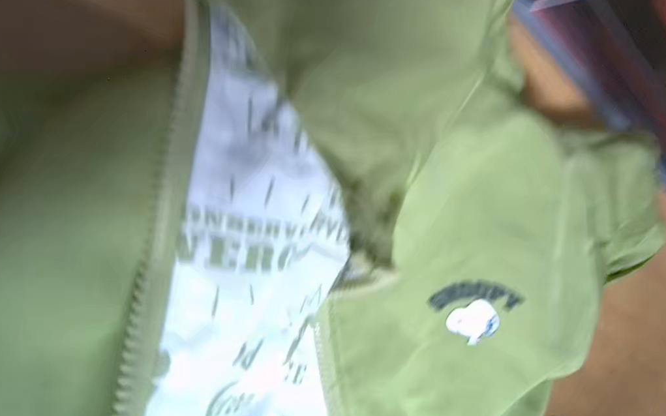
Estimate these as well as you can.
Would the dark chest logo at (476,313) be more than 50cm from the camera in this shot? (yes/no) No
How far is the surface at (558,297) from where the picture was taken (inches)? 11.8in
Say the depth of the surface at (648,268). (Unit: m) 0.476m
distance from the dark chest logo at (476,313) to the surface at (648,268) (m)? 0.337m
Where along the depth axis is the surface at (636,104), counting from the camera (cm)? 41.5cm
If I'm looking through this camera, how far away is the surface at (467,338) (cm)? 29.0cm
